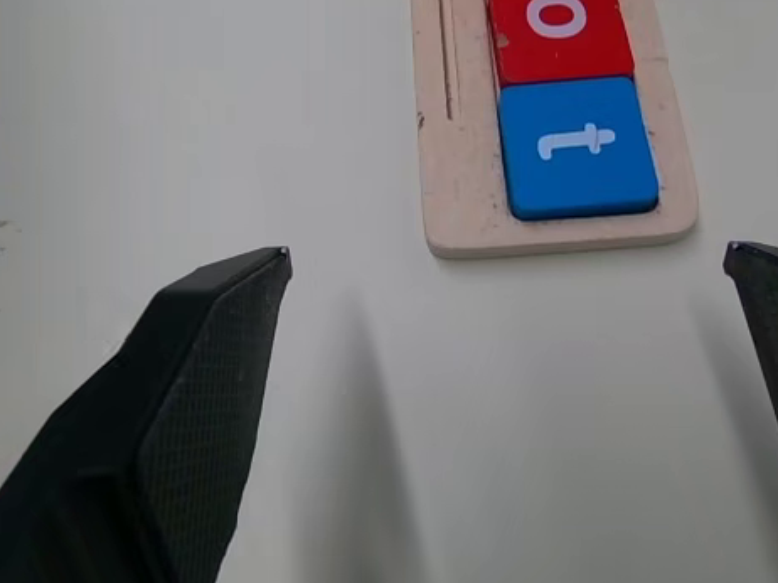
Which 3D move takes the long pale wooden tray at pixel x=470, y=221 to the blue block at pixel x=575, y=137, stated as camera left/right, up/down and forward/back distances?
Right by 22 mm; up by 18 mm; back by 2 mm
Does the blue block at pixel x=575, y=137 measure over 70 mm across?
No
